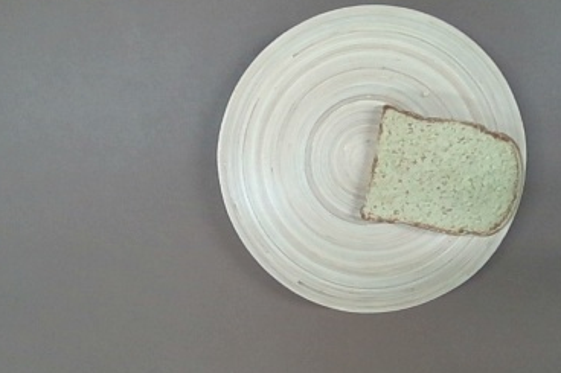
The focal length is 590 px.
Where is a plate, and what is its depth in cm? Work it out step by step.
Location: (298, 131)
Endpoints: (332, 308), (407, 9)
Apparent size = sqrt((407 - 332)^2 + (308 - 9)^2) = 308 px
Actual size ≈ 31.1 cm
Depth = focal length * actual size / apparent size = 590 * 31.1 / 308 = 59.6 cm
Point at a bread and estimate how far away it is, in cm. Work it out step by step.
Location: (444, 174)
Endpoints: (373, 161), (519, 192)
Apparent size = sqrt((519 - 373)^2 + (192 - 161)^2) = 149 px
Actual size ≈ 14.5 cm
Depth = focal length * actual size / apparent size = 590 * 14.5 / 149 = 57.4 cm
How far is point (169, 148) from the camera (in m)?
0.626
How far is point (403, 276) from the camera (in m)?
0.614
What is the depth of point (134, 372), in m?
0.655
